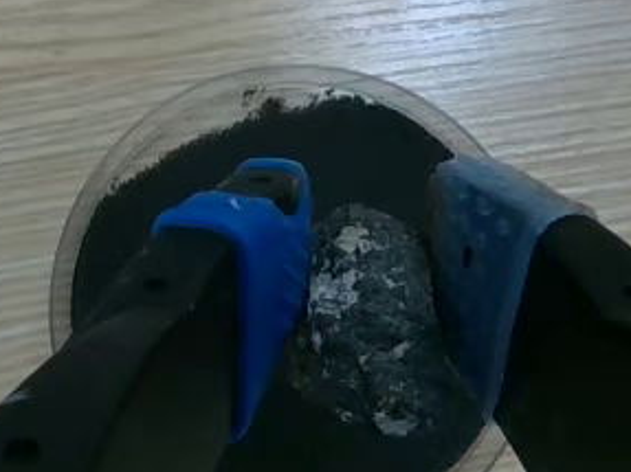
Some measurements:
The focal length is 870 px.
Question: how big is the dark grey mineral lengthwise
Answer: About 38 mm.

Question: What would you say the width of the dark grey mineral is?
Answer: About 25 mm.

Question: What's the distance to the black iron filings from the camera position?
Answer: About 173 mm.

